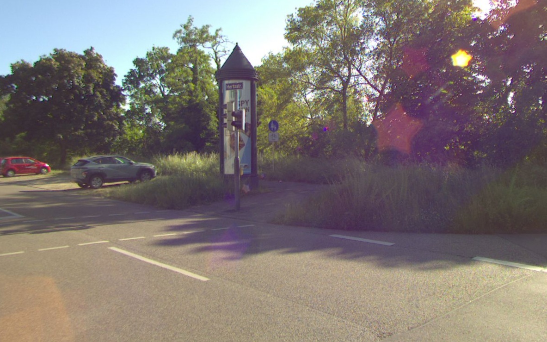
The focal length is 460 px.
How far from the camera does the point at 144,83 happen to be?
54571 mm

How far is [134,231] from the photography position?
942 centimetres

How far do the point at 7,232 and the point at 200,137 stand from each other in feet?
93.3

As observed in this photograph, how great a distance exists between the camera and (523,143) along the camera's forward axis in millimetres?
22516

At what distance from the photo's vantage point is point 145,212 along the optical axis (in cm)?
1268

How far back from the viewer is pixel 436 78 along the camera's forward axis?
78.5ft

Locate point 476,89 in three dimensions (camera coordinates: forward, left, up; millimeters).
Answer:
(24528, -10995, 4264)

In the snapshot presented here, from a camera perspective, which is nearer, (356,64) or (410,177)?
(410,177)

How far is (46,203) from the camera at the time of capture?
1528cm

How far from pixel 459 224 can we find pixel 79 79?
4121 cm

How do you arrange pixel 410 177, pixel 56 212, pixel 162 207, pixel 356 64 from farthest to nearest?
pixel 356 64 → pixel 162 207 → pixel 56 212 → pixel 410 177

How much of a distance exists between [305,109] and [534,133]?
1258 centimetres

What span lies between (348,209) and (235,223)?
2641mm

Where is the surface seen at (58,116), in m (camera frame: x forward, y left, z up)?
(43.58, 20.31, 4.93)

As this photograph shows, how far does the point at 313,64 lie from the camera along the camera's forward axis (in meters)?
24.8

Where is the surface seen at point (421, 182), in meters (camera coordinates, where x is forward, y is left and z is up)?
(10.91, -3.54, -0.25)

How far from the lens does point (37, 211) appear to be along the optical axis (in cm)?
1287

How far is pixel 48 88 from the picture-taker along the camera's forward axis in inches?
1657

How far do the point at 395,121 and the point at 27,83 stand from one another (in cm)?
3540

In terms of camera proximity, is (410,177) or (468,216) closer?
(468,216)

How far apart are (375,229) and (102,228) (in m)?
5.81

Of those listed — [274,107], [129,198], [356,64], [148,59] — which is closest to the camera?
[129,198]

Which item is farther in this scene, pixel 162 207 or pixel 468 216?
pixel 162 207
